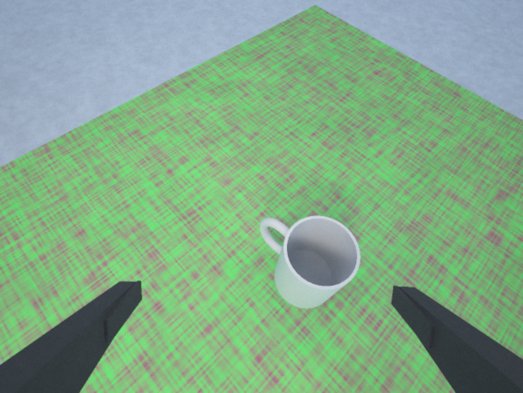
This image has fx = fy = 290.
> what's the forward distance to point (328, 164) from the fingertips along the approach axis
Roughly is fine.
34 cm
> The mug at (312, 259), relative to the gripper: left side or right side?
Right
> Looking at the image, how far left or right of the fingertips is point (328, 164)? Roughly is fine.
Right: 10 cm
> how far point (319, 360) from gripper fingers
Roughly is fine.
24 cm
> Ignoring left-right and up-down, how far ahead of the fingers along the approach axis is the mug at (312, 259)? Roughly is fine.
23 cm
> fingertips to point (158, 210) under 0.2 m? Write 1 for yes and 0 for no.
0
